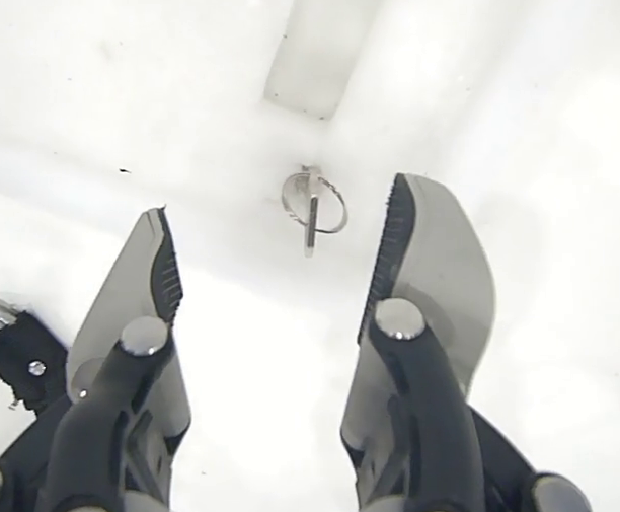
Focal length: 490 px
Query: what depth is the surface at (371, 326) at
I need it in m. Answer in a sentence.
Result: I'd say 0.086 metres.
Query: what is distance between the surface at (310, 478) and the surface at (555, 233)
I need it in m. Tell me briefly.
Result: Close to 0.186 metres.
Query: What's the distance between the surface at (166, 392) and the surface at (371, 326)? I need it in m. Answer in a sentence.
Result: I get 0.037 metres.
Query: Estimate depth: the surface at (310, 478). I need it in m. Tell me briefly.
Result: Roughly 0.281 metres from the viewpoint.
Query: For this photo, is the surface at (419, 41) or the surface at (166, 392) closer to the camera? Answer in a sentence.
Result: The surface at (166, 392) is nearer the lens.
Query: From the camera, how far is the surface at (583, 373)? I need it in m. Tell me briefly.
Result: Depth: 0.228 metres.
